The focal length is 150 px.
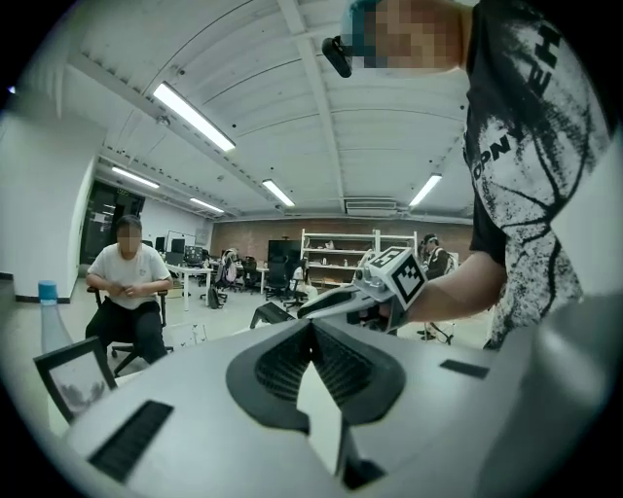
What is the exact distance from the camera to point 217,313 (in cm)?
230.0

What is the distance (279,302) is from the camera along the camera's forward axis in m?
3.509

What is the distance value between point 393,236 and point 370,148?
2313mm

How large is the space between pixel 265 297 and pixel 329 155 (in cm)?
381.5

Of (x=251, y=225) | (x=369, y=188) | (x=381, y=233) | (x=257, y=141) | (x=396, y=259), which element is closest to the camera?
(x=396, y=259)

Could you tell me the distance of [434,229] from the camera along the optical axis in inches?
137.79

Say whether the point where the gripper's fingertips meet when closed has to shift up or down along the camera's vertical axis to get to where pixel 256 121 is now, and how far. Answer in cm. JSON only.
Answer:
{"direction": "up", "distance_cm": 178.2}

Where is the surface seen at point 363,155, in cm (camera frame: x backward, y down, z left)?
(-216.1, -154.8, -90.0)

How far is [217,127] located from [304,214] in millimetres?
3418

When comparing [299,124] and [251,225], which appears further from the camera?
[251,225]

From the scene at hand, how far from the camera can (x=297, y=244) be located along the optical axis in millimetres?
4255

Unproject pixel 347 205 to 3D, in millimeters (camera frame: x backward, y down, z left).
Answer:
(-3686, -1074, -961)

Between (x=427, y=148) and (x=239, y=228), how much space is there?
221.65 inches

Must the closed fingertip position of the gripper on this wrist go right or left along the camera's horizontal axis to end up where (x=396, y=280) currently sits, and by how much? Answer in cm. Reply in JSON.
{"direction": "right", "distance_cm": 11.1}

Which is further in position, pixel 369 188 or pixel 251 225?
pixel 251 225

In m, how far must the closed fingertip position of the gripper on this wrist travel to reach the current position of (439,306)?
0.242

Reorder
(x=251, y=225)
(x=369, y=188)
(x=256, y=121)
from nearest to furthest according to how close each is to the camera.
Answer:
(x=256, y=121) < (x=369, y=188) < (x=251, y=225)

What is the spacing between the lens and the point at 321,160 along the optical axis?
2445 millimetres

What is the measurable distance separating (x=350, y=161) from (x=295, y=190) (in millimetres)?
1657

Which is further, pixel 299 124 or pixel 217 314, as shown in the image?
pixel 217 314

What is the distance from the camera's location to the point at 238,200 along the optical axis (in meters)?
4.347

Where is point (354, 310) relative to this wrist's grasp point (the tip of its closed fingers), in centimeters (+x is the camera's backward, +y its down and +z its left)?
(-8.2, 3.6, -5.5)

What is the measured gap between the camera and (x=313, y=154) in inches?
89.75

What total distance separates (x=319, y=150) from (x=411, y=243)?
3197 millimetres

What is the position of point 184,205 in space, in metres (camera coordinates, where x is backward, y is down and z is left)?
(-4.002, -1.400, 4.255)

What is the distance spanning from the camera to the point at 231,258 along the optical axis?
315.0 cm

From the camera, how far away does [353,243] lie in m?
4.028
